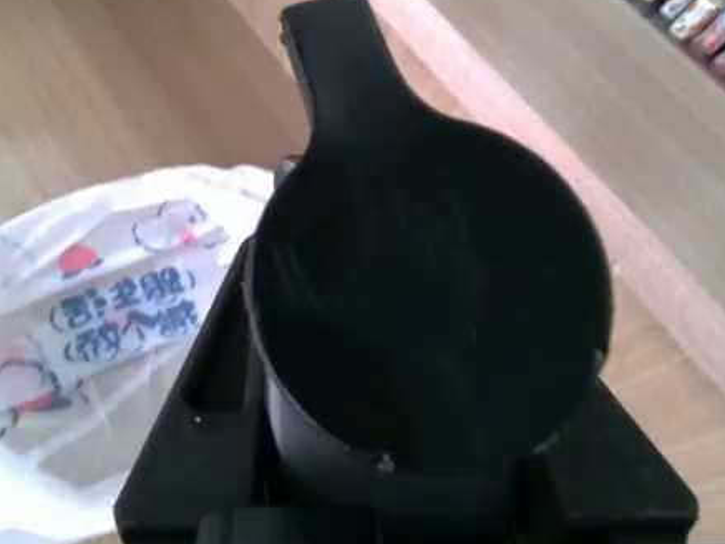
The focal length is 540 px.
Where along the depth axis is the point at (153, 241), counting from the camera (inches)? 15.2 inches.
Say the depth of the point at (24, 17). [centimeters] 48.4 centimeters from the camera.
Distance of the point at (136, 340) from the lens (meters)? Looks like 0.366 meters.
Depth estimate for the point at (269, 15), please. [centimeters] I'd say 47.9 centimeters.
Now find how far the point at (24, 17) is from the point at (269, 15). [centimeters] Just about 23.6 centimeters.
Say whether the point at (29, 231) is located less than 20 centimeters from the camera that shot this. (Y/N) N
